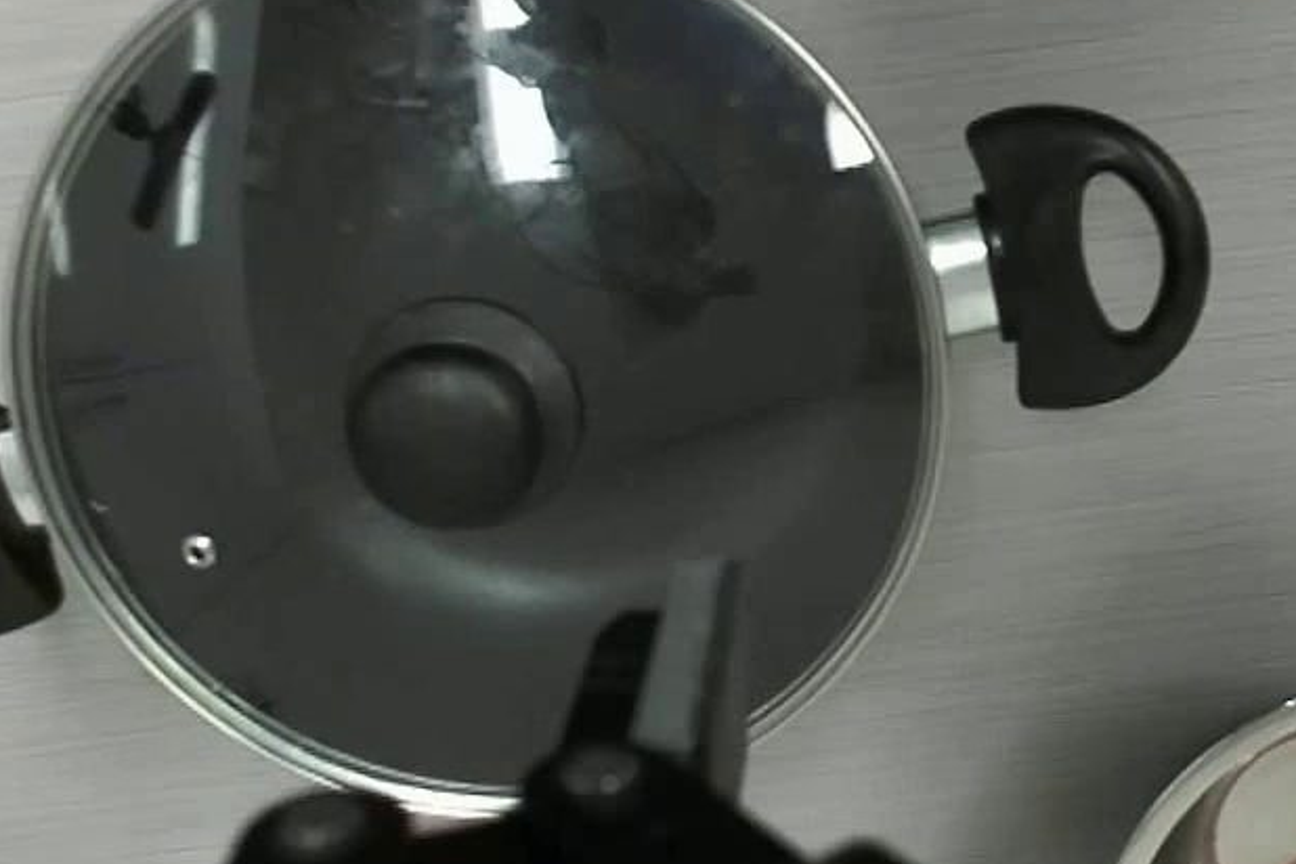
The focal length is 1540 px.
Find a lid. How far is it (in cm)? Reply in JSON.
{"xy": [481, 319], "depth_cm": 36.8}
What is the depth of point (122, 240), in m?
0.400
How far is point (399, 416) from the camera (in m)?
0.357
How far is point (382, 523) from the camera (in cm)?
41.1
